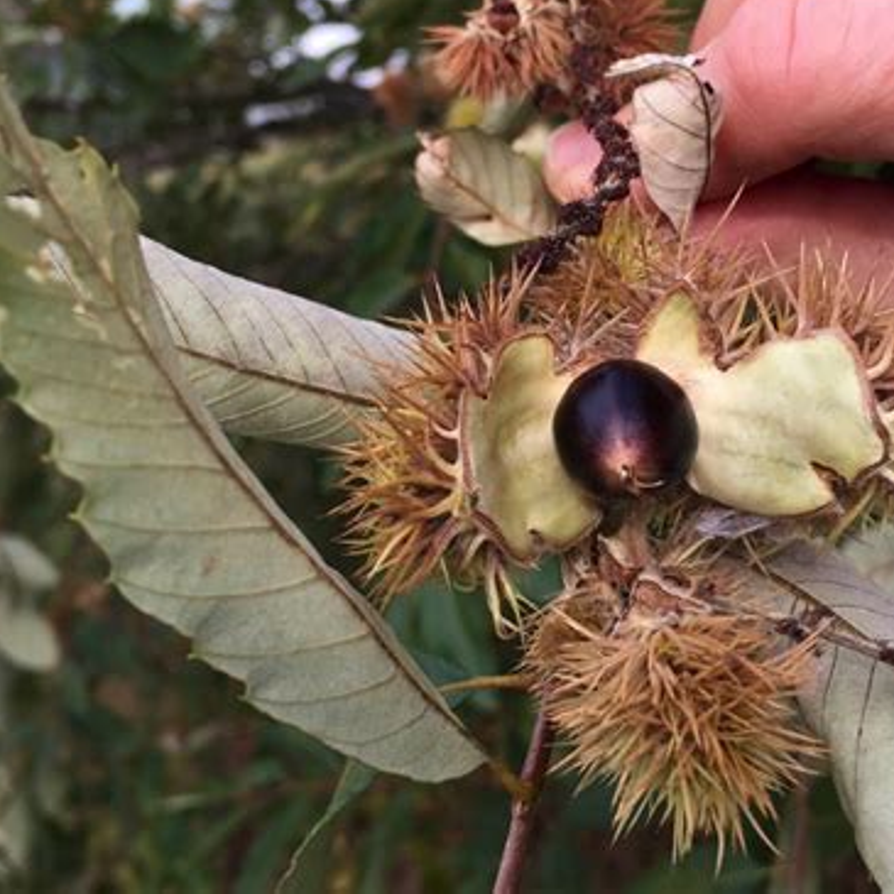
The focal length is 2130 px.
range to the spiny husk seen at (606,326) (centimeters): 19
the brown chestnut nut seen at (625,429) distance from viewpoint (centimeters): 17
